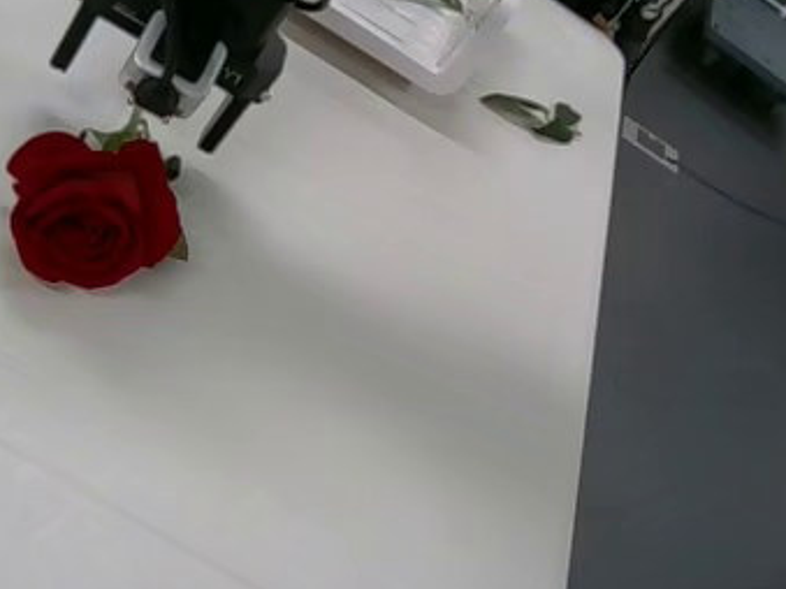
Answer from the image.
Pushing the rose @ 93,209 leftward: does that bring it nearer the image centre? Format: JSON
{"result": "no"}
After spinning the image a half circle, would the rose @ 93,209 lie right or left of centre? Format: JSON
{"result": "right"}
